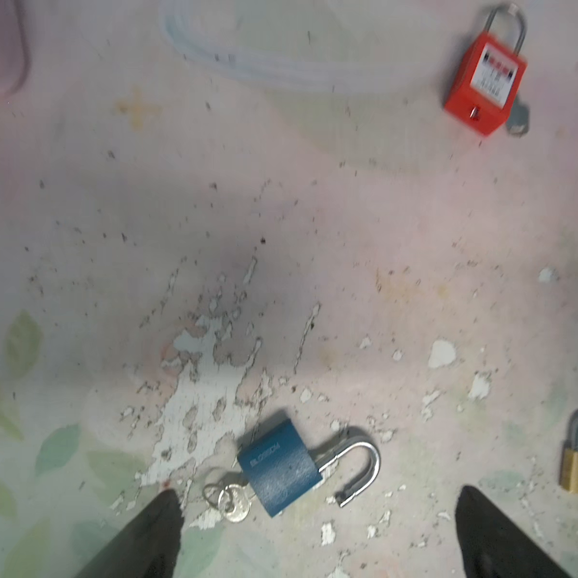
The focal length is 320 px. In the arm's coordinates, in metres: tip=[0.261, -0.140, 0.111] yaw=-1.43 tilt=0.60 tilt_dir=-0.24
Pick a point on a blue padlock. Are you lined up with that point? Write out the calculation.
Blue padlock: pixel (281, 470)
Going straight down, the gripper lands at: (271, 428)
Offset right in the picture: about 0.004 m
Offset up in the picture: about -0.020 m
Picture right, in the arm's axes = (cos(yaw), sin(yaw)) = (cos(-1.43), sin(-1.43)) = (0.140, -0.990)
Picture up, in the arm's axes = (-sin(yaw), cos(yaw)) = (0.990, 0.140)
Move = offset right * picture right + offset up * picture up = 0.004 * (0.140, -0.990) + (-0.020) * (0.990, 0.140) = (-0.019, -0.007) m
Target = tip + move = (0.261, -0.140) + (-0.019, -0.007) = (0.242, -0.147) m
Length of the move = sqrt((-0.019)^2 + (-0.007)^2) = 0.02025 m
Lined up (within 0.02 m)? 0.02025 >= 0.02, so no
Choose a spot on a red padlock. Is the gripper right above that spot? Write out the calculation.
Red padlock: pixel (490, 73)
Going straight down, the gripper lands at: (271, 428)
Offset right in the picture: about 0.138 m
Offset up in the picture: about 0.210 m
Picture right, in the arm's axes = (cos(yaw), sin(yaw)) = (cos(-1.43), sin(-1.43)) = (0.140, -0.990)
Picture up, in the arm's axes = (-sin(yaw), cos(yaw)) = (0.990, 0.140)
Move = offset right * picture right + offset up * picture up = 0.138 * (0.140, -0.990) + 0.210 * (0.990, 0.140) = (0.227, -0.107) m
Target = tip + move = (0.261, -0.140) + (0.227, -0.107) = (0.488, -0.247) m
Length of the move = sqrt(0.227^2 + (-0.107)^2) = 0.251 m
Lined up (within 0.02 m)? 0.251 >= 0.02, so no
